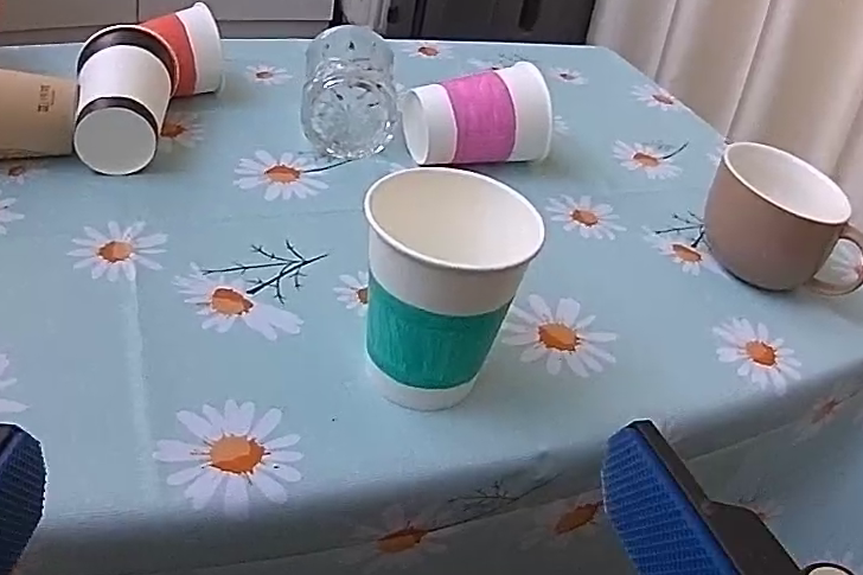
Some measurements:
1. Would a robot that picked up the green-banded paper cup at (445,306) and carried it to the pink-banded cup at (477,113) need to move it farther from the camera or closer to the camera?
farther
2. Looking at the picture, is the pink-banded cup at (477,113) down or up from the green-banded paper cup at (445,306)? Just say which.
up
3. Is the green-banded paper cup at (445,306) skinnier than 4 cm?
no
